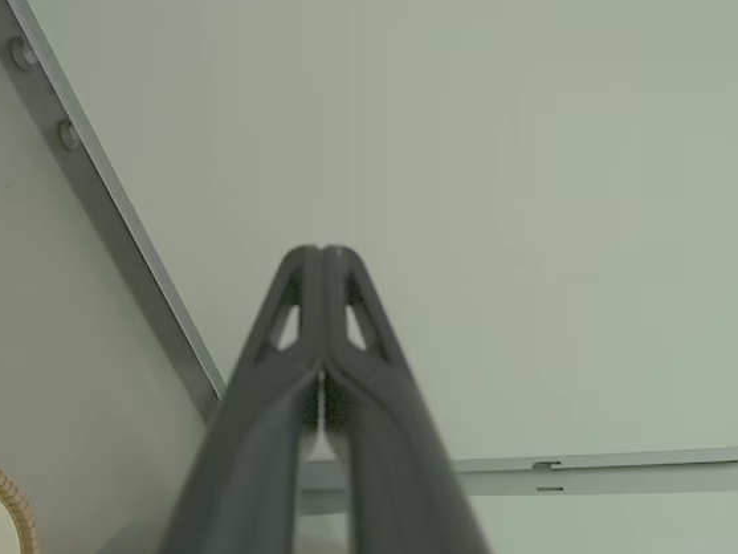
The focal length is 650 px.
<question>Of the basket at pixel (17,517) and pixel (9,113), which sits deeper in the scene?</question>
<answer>Pixel (9,113) sits farther back.</answer>
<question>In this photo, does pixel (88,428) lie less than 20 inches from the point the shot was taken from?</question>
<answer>No</answer>
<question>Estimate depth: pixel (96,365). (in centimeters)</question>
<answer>74.1 centimeters or so.</answer>
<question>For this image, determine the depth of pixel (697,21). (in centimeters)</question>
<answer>Maybe 52.5 centimeters.</answer>
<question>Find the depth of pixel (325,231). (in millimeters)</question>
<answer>Its depth is about 703 millimeters.</answer>
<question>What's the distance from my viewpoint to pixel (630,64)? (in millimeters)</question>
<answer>That's 555 millimeters.</answer>
